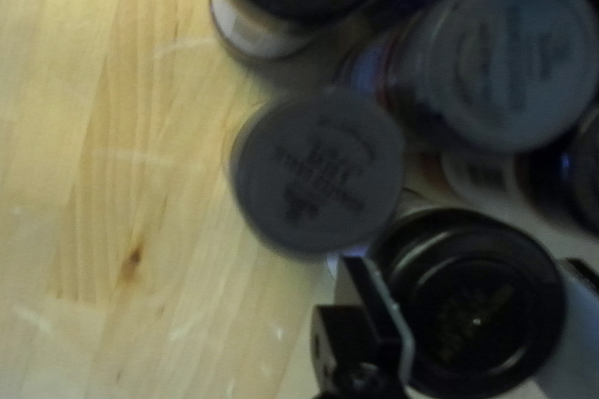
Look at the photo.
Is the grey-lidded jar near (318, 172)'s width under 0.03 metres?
nope
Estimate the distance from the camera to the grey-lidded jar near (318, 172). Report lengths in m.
0.152 metres
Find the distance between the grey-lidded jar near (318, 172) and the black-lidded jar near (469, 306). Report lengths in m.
0.050 metres
